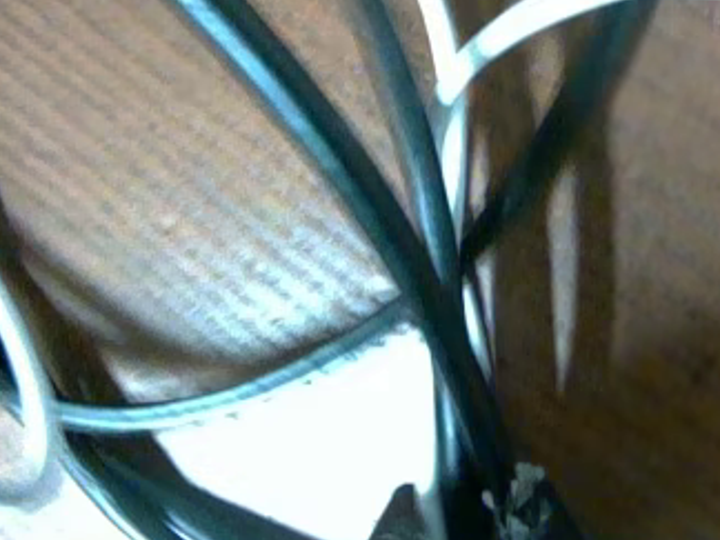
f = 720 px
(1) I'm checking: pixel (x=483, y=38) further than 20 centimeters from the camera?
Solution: no
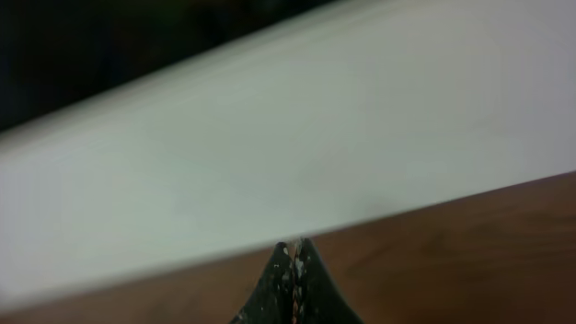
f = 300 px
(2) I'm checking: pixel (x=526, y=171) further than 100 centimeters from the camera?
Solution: no
